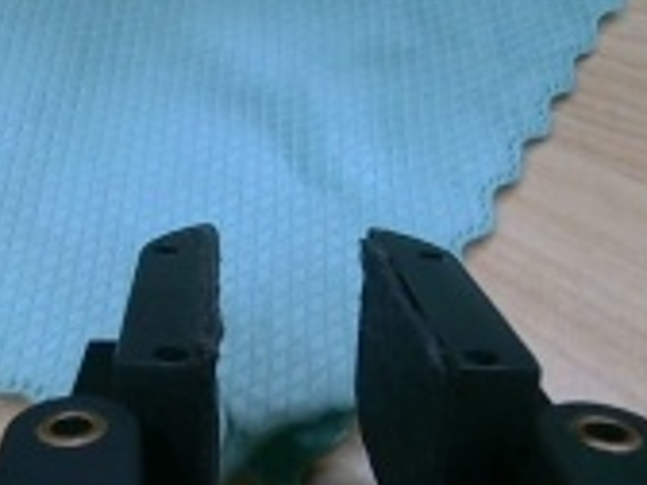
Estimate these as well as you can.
farther of the spot at (560, 263) and the spot at (248, 51)	spot at (248, 51)
the spot at (548, 21) depth from viewpoint (cm)	18
3D distance between the spot at (310, 402) and the spot at (452, 113) (cm)	7
depth at the spot at (329, 479) (cm)	12
the spot at (310, 402) or the spot at (610, 144) in front	spot at (310, 402)
the spot at (452, 113) distance from lens (cm)	16
